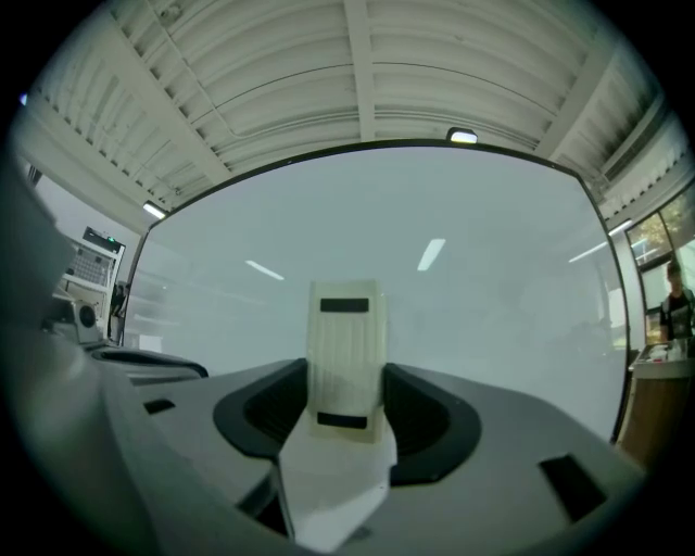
Q1. does the eraser at (345,348) exceed 200 mm in distance from the camera
A1. no

Q2. Calculate the distance from the eraser at (345,348) to the spot at pixel (383,343). (Unit: millimetres) Number only.
A2. 25

Q3. Estimate how far from the lens the spot at pixel (328,359) is. (Unit: millimetres) Number only.
A3. 100

Q4. Which one's further back, the spot at pixel (276,140) or the spot at pixel (249,178)?
A4. spot at pixel (276,140)

